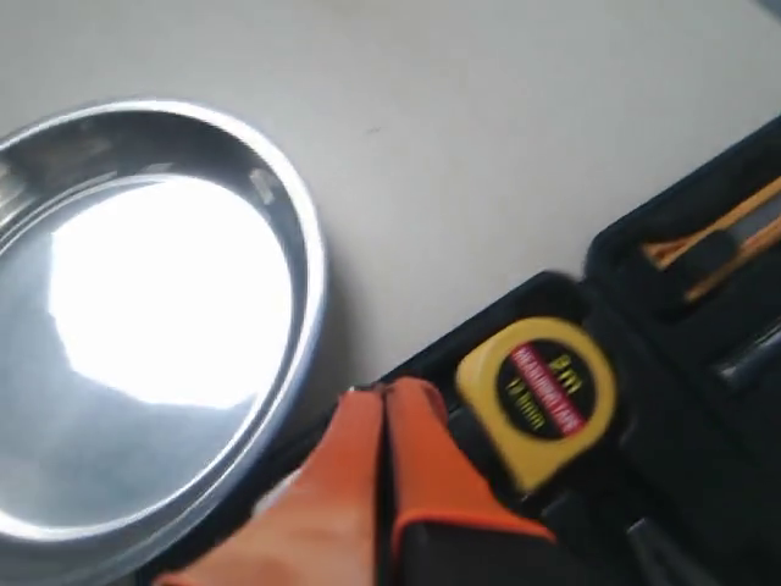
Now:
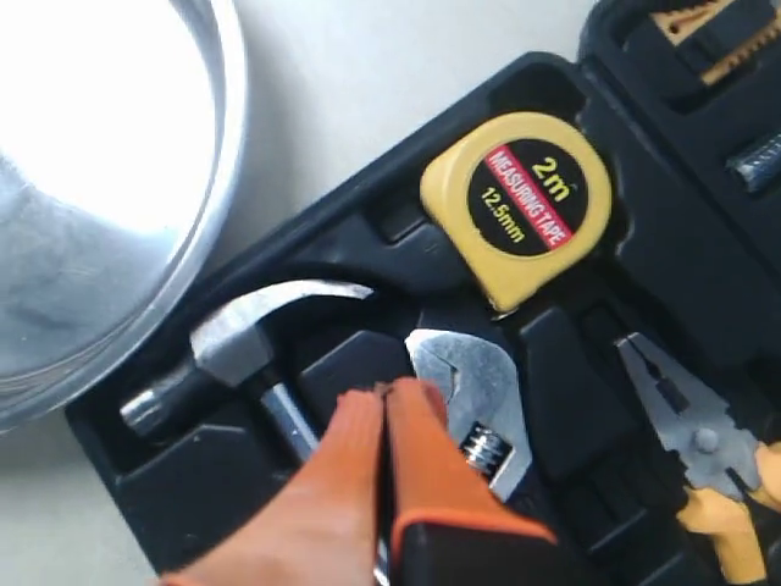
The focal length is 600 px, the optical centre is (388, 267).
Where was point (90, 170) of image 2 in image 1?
[184, 351]
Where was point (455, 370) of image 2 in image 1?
hidden
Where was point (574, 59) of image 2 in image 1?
[579, 278]
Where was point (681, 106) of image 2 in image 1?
[669, 319]
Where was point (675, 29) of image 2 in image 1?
[661, 256]
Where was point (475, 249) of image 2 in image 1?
[502, 432]
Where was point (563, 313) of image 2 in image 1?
[578, 497]
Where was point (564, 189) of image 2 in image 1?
[575, 384]
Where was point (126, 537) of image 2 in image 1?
out of view
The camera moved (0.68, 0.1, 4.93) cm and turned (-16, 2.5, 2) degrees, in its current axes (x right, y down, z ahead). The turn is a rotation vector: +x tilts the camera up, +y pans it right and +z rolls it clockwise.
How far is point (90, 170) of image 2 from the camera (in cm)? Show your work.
In image 1: (184, 351)
Lens distortion: small
Without the rotation = (184, 351) rotated by (16, -2.5, -2) degrees = (155, 190)
Shift in x = 155 - 90 = 65 px
Pixels from centre = 155 - 388 = -233 px
Depth = (focal length · move right - pixels from centre · move ahead) / shift = (600 · 0.68 - (-233) · 4.93) / 65 = (408 - (-1148.69)) / 65 = 1556.69 / 65 = 23.9 cm
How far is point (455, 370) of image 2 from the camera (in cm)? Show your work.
In image 1: hidden, so can't triangulate
Estimated depth ≈ 20.4 cm
